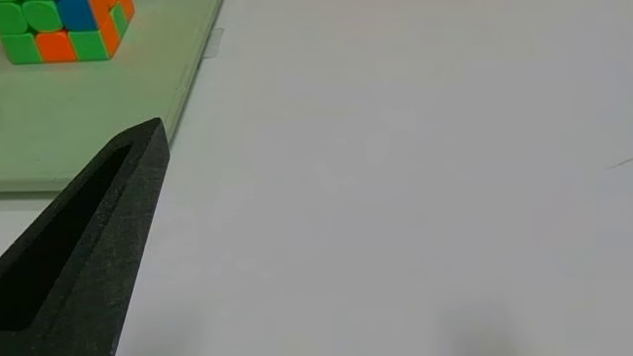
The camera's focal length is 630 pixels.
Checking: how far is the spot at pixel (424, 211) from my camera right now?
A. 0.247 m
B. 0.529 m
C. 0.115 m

A

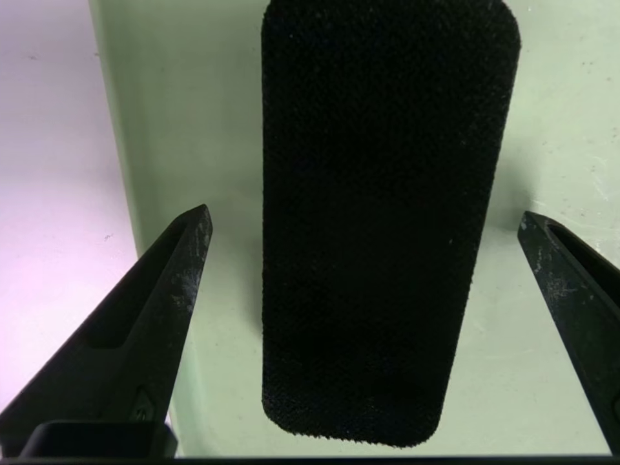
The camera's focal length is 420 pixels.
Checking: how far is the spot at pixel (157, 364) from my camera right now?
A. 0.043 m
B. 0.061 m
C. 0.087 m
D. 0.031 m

C

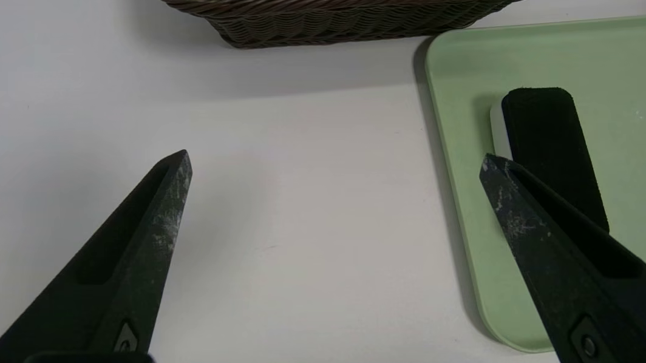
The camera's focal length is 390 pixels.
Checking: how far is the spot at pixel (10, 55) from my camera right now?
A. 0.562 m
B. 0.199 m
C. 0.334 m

C

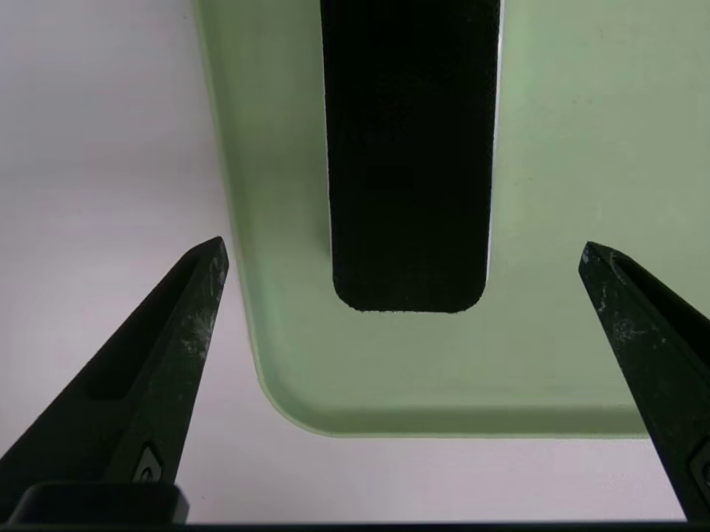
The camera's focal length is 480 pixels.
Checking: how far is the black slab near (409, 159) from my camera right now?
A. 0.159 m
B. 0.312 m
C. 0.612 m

A

